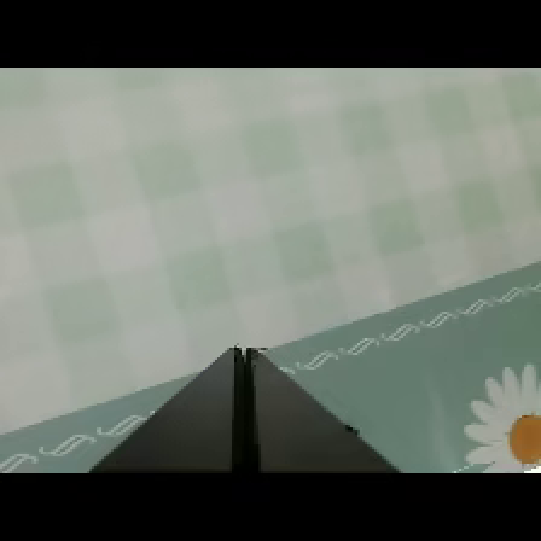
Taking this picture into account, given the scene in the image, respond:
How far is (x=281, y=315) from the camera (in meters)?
0.40

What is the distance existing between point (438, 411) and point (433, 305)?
7.9 cm

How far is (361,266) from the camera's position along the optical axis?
42.2cm

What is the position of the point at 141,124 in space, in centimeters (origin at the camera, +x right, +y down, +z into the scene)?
(-7.3, -10.3, 38.4)

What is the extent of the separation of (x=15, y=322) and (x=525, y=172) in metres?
0.41

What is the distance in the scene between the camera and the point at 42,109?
0.36 meters

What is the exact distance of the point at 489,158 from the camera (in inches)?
18.41

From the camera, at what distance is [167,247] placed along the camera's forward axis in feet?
1.25

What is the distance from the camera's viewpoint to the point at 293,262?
407mm

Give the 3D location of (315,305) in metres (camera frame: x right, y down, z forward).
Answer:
(0.044, 0.018, 0.409)

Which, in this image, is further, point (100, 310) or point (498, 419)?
point (498, 419)

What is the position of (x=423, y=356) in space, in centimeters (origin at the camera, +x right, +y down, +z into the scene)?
(12.8, 5.7, 43.2)

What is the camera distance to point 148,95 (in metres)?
0.39

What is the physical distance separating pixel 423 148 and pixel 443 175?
26 millimetres

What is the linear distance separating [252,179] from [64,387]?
0.18 metres

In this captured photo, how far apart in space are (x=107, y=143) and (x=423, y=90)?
0.811ft

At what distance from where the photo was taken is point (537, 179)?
48.0 centimetres

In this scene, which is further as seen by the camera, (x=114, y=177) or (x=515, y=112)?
(x=515, y=112)

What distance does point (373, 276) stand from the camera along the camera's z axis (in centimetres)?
42.5

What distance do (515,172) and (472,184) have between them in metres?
0.04

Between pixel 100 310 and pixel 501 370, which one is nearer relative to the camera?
pixel 100 310
